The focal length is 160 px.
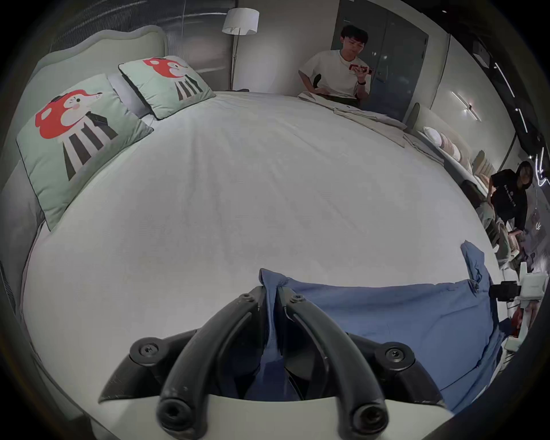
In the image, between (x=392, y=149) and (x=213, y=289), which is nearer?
(x=213, y=289)

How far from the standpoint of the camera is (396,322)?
0.424 feet

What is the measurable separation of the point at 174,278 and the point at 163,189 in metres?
0.152

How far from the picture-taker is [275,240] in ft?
0.614

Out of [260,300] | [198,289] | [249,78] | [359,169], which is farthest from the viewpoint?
[249,78]

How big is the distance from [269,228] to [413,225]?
264mm

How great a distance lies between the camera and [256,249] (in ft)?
0.581

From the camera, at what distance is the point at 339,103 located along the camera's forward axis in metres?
0.773

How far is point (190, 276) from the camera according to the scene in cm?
14.9

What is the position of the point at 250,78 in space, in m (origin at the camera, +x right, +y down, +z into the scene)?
(-0.353, -2.016, 1.737)

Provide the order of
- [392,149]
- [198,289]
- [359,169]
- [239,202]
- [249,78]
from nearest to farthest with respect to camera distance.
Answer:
[198,289]
[239,202]
[359,169]
[392,149]
[249,78]

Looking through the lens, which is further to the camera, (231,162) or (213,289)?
(231,162)

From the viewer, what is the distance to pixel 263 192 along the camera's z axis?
234mm

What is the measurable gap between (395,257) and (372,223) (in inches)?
2.47

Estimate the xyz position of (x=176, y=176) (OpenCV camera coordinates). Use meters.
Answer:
(-0.169, -0.073, 0.240)

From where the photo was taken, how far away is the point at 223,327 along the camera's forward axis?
0.200ft

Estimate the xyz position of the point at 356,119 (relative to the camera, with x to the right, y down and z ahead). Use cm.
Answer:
(38.9, -47.8, 62.3)

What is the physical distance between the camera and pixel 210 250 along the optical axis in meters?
0.171

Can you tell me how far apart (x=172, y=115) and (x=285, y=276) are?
0.701 m

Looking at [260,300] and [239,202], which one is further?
[239,202]

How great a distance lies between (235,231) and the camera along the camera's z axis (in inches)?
7.43

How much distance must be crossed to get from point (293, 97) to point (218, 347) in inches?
42.72

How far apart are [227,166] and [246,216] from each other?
0.120 m
